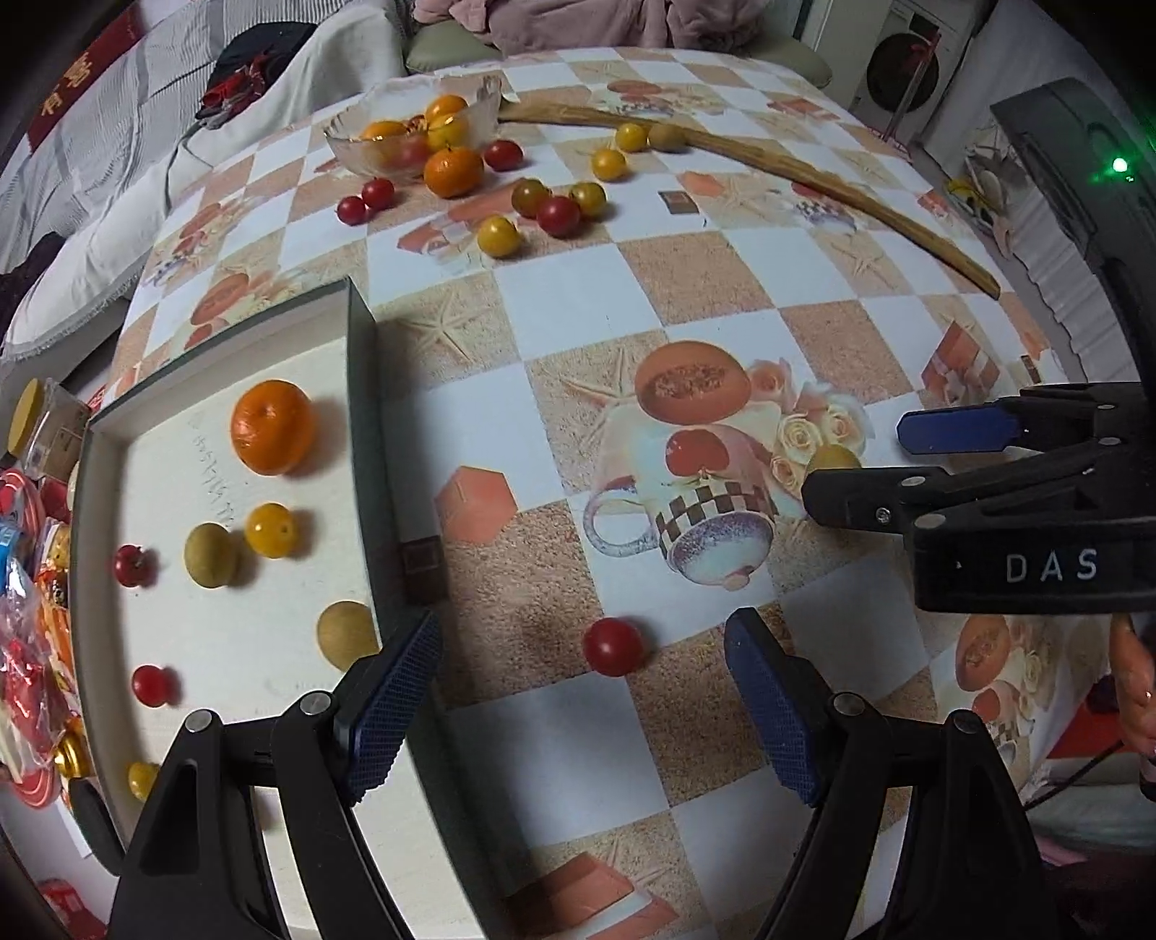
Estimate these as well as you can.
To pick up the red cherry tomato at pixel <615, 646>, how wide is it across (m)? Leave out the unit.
0.020
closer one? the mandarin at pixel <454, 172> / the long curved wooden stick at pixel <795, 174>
mandarin
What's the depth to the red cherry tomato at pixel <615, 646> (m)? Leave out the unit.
0.137
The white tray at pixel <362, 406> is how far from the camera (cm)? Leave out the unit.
15.3
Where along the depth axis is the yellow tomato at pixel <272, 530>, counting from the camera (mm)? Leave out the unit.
140
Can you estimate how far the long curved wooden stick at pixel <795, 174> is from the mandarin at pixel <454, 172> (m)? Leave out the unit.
0.238
